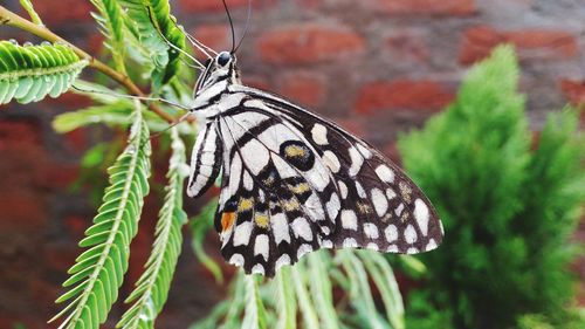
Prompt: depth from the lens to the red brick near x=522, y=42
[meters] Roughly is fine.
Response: 1.58 meters

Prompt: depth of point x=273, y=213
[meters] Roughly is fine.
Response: 1.17 meters

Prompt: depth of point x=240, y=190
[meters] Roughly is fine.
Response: 1.16 meters

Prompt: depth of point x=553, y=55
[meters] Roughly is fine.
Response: 1.57 meters

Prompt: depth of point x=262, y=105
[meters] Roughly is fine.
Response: 1.16 meters

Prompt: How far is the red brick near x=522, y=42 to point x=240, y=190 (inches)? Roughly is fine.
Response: 27 inches

